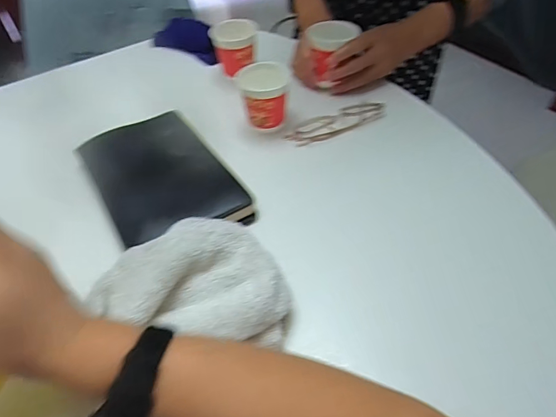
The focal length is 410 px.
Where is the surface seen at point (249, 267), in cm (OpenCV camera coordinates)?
(-2.5, 5.1, 35.4)

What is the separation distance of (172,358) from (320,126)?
38.3cm

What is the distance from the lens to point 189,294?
1.165 feet

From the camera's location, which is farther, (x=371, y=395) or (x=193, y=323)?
(x=193, y=323)

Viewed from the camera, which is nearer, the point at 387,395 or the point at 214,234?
the point at 387,395

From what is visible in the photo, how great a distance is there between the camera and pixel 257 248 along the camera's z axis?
36.3 centimetres

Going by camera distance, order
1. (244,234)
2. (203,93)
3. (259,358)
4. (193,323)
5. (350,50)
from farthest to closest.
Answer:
(203,93) > (350,50) > (244,234) > (193,323) > (259,358)

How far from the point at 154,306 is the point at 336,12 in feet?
2.734

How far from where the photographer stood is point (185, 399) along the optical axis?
0.255 m

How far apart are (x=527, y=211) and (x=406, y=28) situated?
0.313 meters

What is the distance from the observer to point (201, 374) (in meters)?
0.261

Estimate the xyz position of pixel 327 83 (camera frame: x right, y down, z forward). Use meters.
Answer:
(0.072, -0.186, 0.613)

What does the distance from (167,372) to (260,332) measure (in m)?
0.099

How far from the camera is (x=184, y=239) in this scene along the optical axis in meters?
0.352

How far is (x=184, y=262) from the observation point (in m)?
0.345

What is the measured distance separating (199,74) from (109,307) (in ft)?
1.572

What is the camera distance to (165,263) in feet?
1.140

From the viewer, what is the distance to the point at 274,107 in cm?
53.5

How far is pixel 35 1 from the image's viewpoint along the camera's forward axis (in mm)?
981

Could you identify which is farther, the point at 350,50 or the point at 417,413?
the point at 350,50

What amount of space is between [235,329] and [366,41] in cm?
44.6

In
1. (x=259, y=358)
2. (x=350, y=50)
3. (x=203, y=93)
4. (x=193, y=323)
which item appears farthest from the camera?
(x=203, y=93)

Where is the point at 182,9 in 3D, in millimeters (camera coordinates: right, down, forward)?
(-251, -521, 1067)
